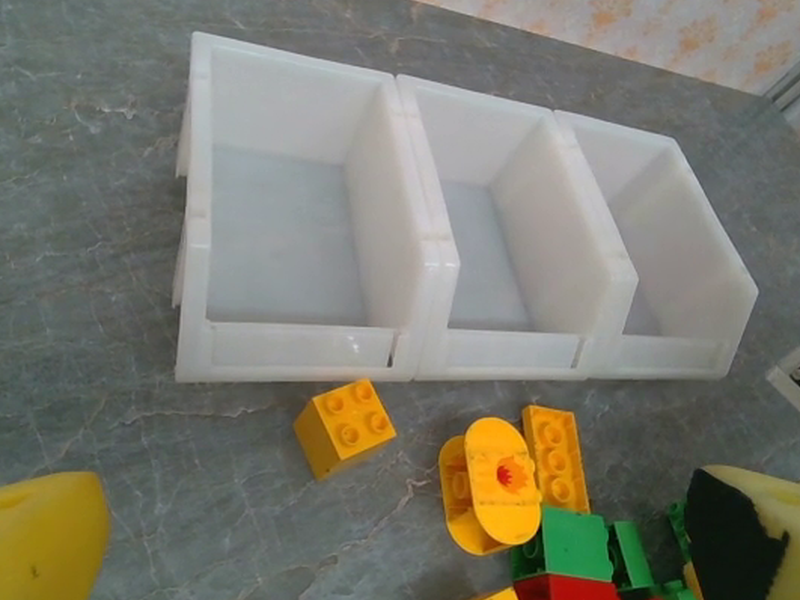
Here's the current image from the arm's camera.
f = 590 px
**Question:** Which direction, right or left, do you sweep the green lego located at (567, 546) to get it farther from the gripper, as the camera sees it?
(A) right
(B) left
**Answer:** (A) right

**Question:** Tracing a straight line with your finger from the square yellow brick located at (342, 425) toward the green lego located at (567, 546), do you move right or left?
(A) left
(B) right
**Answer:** (B) right

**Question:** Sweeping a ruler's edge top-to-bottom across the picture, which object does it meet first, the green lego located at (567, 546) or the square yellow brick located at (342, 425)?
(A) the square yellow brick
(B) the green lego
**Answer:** (A) the square yellow brick

